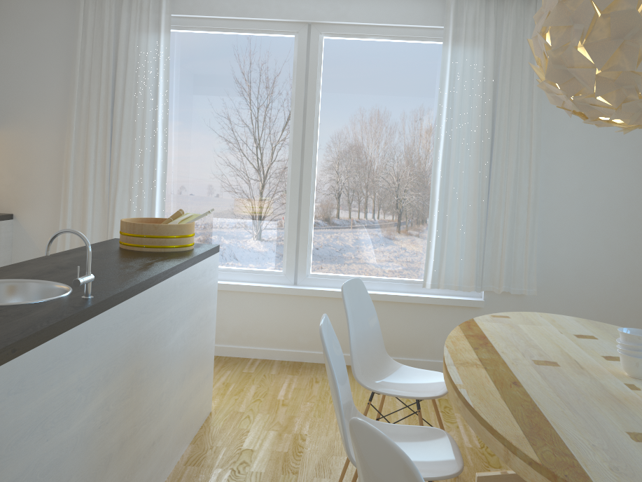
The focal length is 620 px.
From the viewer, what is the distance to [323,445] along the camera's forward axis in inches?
127

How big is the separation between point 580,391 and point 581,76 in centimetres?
102

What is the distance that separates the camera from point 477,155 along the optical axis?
4249 millimetres

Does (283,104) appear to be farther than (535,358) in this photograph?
Yes

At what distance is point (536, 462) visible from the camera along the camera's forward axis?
152cm

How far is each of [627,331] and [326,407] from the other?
1.94 meters

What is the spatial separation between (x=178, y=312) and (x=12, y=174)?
2573 mm

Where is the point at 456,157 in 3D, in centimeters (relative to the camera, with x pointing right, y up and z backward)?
(95, 58, -427)

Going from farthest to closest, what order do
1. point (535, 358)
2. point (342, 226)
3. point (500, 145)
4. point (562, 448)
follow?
1. point (342, 226)
2. point (500, 145)
3. point (535, 358)
4. point (562, 448)

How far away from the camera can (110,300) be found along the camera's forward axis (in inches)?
80.3

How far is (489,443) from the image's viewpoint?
173 centimetres

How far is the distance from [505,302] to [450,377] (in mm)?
2474

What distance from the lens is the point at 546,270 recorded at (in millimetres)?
4400

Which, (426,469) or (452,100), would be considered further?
(452,100)

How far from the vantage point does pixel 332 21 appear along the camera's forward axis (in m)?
4.32

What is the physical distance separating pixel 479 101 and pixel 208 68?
1.97 metres

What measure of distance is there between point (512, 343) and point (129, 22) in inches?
136

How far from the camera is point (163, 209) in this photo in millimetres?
4528

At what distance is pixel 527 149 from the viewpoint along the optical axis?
4.26 meters

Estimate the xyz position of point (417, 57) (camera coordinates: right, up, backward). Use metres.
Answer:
(0.70, 1.32, -4.40)

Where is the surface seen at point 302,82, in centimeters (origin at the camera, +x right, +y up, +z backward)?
(-13, 115, -445)

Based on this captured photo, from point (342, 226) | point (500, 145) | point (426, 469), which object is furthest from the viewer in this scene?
point (342, 226)

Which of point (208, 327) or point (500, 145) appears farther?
point (500, 145)
